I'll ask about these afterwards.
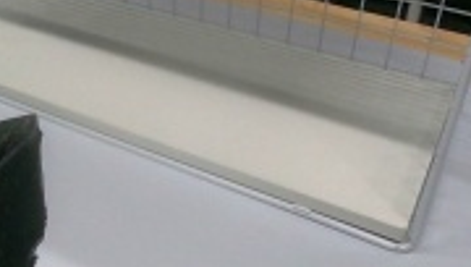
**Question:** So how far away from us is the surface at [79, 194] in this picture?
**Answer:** around 12.5 inches

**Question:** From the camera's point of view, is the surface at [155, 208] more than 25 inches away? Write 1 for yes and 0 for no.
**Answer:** 0

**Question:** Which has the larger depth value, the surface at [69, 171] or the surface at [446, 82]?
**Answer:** the surface at [446, 82]

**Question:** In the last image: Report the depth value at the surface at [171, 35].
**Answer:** around 17.7 inches

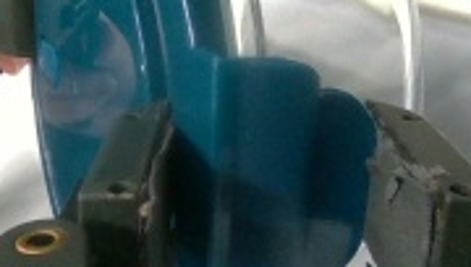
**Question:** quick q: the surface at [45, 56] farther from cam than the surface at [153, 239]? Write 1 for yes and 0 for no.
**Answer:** 1

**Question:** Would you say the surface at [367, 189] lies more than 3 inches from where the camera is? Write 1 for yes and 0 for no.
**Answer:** 1

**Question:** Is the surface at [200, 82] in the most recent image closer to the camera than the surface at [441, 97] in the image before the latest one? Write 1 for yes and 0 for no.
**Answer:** 1

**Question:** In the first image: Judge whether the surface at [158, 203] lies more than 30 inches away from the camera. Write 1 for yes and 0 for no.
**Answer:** 0

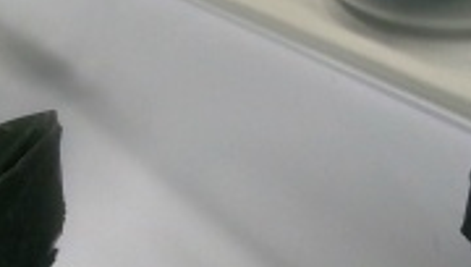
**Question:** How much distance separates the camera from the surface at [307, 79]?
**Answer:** around 9.7 inches

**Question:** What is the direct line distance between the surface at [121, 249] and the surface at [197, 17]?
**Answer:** around 5.4 inches

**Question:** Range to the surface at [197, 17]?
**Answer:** around 11.7 inches

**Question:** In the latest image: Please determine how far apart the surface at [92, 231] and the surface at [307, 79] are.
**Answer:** around 4.3 inches

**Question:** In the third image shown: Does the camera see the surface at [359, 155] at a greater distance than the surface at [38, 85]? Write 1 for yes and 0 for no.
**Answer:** 0

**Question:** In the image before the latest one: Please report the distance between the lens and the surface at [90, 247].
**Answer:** around 2.6 inches

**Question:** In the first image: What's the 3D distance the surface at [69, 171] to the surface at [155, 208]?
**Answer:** around 2.4 inches

